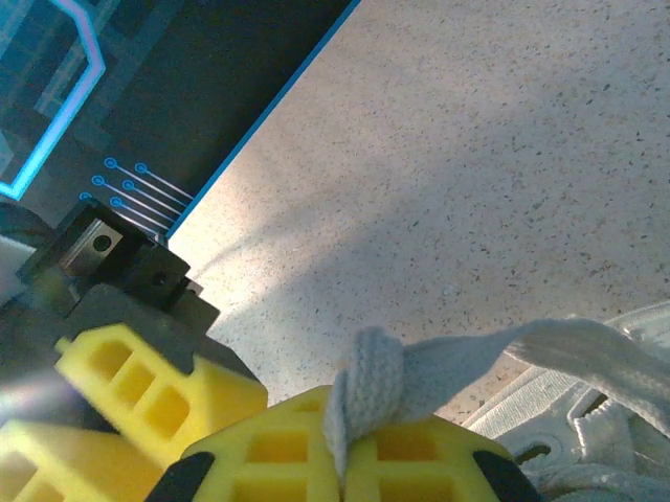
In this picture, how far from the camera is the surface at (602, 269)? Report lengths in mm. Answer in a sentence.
The scene depth at the surface at (602, 269) is 200 mm.
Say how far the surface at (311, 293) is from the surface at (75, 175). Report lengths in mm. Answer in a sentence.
Taking depth into account, the surface at (311, 293) and the surface at (75, 175) are 501 mm apart.
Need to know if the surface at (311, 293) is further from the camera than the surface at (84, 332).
Yes.
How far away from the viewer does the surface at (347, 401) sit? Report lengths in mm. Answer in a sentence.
The surface at (347, 401) has a depth from the camera of 67 mm.
